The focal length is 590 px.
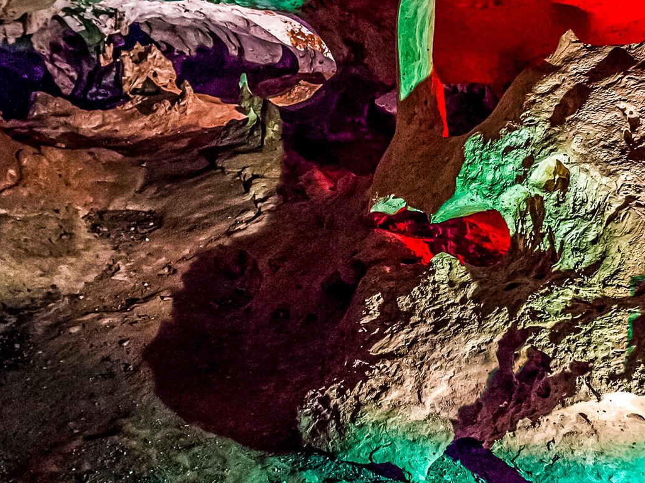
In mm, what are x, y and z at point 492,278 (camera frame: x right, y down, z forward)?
(964, 201, 3394)

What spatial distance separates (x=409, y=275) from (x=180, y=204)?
3022 mm

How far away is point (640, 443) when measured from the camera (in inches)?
127

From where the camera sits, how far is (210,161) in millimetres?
6651

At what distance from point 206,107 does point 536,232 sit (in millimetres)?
5970

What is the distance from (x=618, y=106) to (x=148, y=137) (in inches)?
233

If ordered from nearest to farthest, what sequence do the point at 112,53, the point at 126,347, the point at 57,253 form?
the point at 126,347 < the point at 57,253 < the point at 112,53

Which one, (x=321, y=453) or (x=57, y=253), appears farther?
(x=57, y=253)

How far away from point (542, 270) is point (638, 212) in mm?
578

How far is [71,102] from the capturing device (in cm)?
742

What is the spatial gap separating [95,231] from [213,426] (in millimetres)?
2741

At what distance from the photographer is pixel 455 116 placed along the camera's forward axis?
637 centimetres

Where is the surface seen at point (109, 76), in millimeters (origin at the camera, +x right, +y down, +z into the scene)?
(-2811, -2188, 7513)

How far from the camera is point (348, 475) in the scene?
328 cm

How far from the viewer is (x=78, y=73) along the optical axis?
7.35 metres

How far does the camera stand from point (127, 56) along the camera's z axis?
24.8 ft

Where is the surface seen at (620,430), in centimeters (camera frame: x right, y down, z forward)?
(157, 99, 323)

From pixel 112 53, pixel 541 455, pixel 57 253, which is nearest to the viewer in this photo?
pixel 541 455

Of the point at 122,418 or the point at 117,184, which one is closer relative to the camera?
the point at 122,418

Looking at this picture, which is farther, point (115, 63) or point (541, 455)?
point (115, 63)

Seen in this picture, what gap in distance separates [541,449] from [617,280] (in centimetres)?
102

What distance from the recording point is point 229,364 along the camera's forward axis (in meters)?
4.33

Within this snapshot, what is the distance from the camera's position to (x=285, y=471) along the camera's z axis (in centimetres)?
333
